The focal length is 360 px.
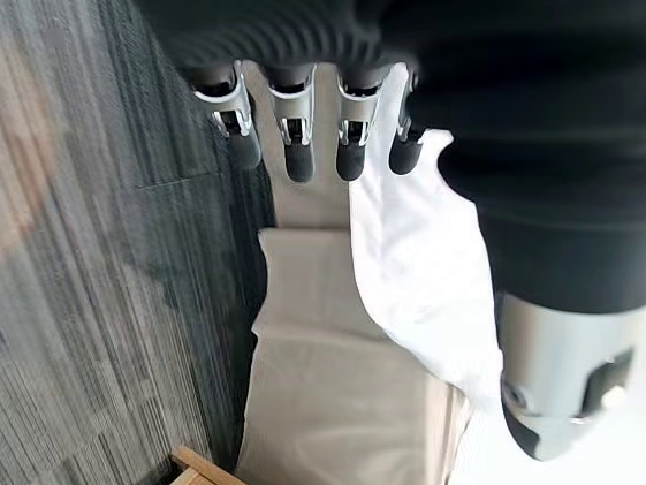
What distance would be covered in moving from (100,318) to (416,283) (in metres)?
0.548

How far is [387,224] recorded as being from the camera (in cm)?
45.3

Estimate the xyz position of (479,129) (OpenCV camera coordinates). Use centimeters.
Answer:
(2.9, -2.1, 6.6)

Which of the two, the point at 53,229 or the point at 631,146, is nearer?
the point at 631,146

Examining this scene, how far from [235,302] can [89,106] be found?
0.487 metres

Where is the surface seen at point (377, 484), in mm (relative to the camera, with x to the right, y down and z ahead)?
(106, 475, 687)

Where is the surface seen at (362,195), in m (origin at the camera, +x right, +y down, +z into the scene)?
(0.050, -0.060, 0.454)

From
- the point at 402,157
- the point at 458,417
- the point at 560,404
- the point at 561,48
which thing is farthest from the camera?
the point at 458,417

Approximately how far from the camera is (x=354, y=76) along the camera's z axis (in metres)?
0.124

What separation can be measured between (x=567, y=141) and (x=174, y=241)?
0.760 metres

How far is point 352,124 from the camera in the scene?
14.8cm

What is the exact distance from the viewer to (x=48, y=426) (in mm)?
610

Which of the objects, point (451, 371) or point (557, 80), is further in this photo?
point (451, 371)

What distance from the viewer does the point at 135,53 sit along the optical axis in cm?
64.1

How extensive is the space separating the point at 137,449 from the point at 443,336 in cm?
65.6

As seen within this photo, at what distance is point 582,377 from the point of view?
0.075 m

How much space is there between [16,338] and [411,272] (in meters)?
0.589

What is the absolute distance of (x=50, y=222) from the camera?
1.904 feet

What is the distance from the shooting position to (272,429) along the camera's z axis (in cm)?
78.3

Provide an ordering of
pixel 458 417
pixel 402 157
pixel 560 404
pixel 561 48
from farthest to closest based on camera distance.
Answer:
pixel 458 417, pixel 402 157, pixel 560 404, pixel 561 48

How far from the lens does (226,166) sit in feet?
2.689

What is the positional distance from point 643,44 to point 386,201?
0.397m
